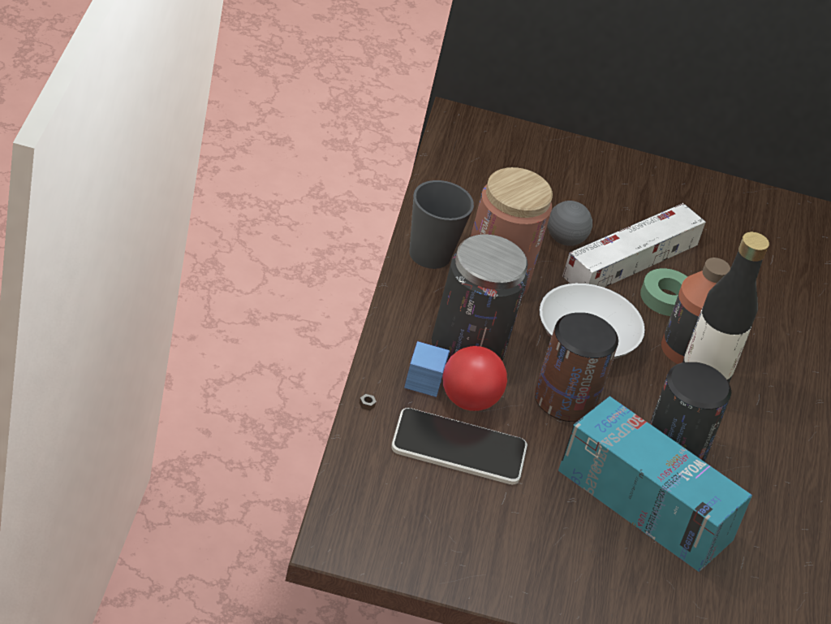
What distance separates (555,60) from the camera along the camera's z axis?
291.8 centimetres

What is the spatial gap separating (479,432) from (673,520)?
0.803 feet

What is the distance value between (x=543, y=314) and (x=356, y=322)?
4.288ft

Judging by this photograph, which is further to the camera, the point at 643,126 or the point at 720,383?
the point at 643,126

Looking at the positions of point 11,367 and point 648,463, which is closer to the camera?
point 11,367

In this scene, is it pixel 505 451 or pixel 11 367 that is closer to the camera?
pixel 11 367

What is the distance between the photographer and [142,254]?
109.89 inches

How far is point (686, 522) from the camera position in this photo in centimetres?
235.1

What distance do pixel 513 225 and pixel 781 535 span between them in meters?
0.471

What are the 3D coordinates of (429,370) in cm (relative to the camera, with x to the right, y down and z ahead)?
(1.6, 6.6, 247.3)

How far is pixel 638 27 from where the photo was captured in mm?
2862

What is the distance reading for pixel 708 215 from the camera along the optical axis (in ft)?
9.336

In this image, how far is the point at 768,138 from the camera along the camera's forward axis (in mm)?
2935

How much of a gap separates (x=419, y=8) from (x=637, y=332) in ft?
7.098

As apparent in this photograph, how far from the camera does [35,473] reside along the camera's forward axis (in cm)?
242.9

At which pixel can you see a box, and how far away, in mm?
[635,248], 2701 mm

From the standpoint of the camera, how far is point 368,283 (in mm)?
3967

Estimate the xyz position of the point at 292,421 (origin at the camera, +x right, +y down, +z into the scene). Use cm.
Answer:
(-20.6, 18.3, 367.4)

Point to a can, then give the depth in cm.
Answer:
(692, 406), 241.0 cm
